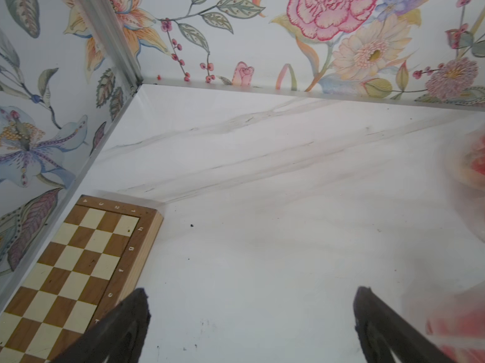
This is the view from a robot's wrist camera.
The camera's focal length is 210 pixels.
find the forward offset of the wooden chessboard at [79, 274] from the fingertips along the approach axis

About 0.117m along the axis.

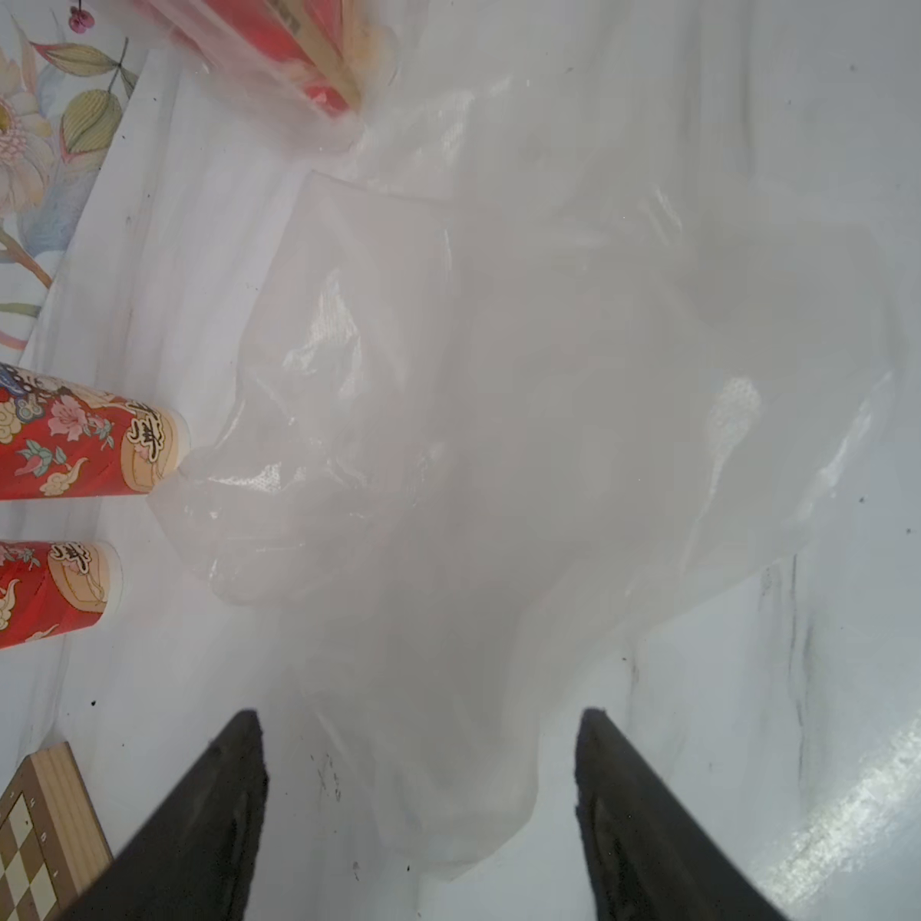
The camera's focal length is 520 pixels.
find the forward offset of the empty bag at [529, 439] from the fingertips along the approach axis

About 0.163m along the axis.

